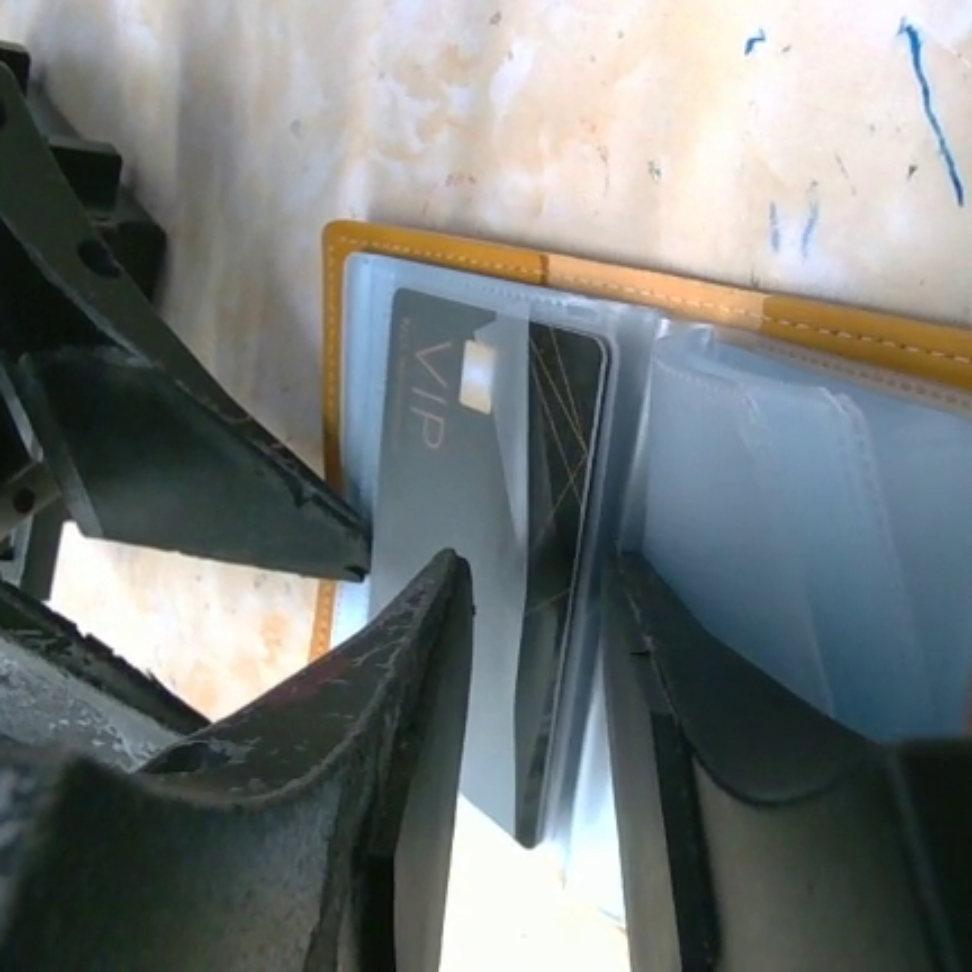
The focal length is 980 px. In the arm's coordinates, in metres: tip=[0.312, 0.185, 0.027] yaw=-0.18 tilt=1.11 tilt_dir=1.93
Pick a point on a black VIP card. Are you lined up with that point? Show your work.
Black VIP card: at (448, 500)
Spot straight below the gripper: (556, 570)
Offset right in the image ≈ -0.026 m
Offset up in the image ≈ 0.009 m
Image right, in the arm's axes = (cos(yaw), sin(yaw)) = (cos(-0.18), sin(-0.18)) = (0.984, -0.179)
Image up, in the arm's axes = (-sin(yaw), cos(yaw)) = (0.179, 0.984)
Move = offset right × image right + offset up × image up = -0.026 × (0.984, -0.179) + 0.009 × (0.179, 0.984) = (-0.024, 0.014) m
Target = tip + move = (0.312, 0.185) + (-0.024, 0.014) = (0.288, 0.199) m
Length of the move = √((-0.024)² + 0.014²) = 0.028 m
Lined up (within 0.02 m)? 0.028 ≥ 0.02, so no
